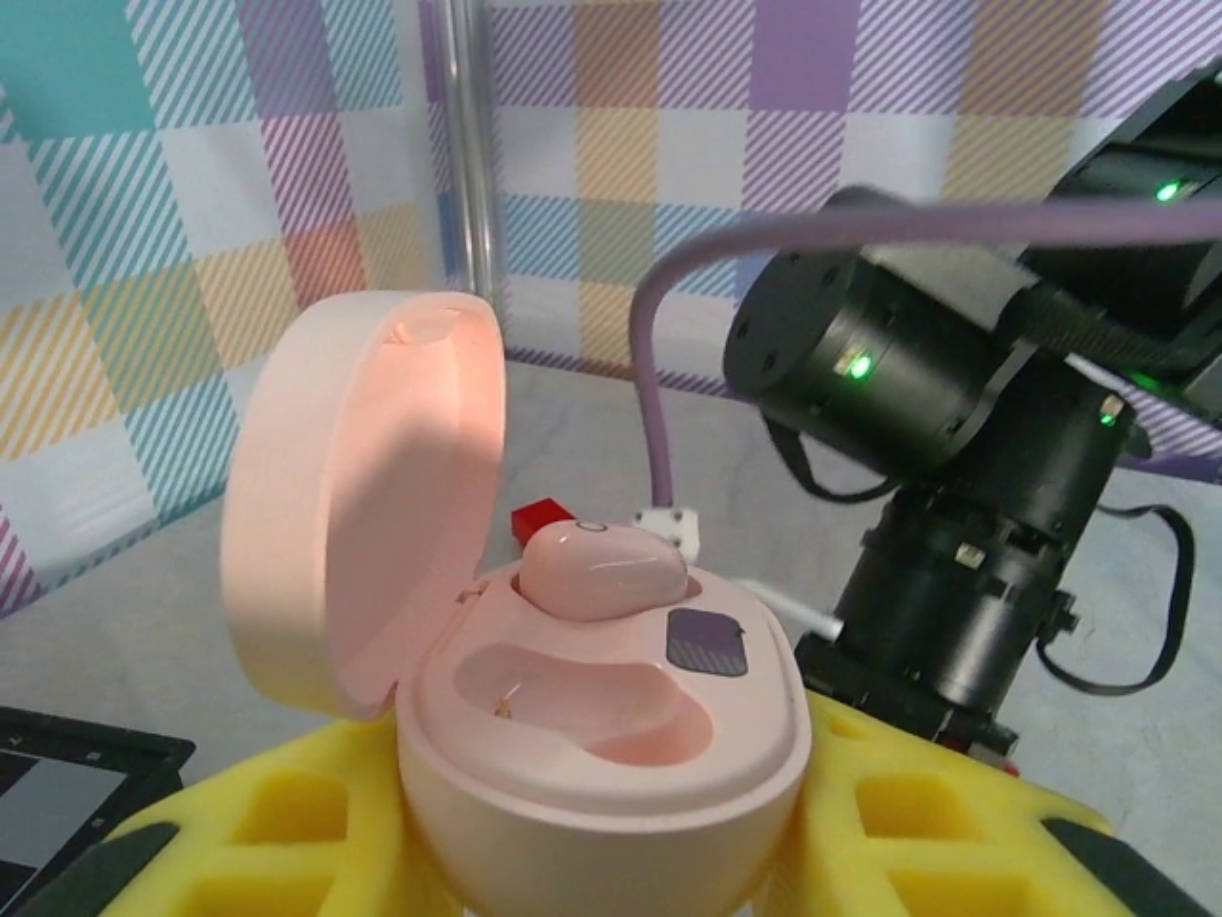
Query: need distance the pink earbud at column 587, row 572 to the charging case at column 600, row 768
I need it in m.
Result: About 0.031 meters, straight-line.
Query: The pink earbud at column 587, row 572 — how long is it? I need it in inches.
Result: It measures roughly 0.8 inches.
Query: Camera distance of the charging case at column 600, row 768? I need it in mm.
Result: 57 millimeters.
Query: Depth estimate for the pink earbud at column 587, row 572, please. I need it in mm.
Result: Looks like 86 millimeters.
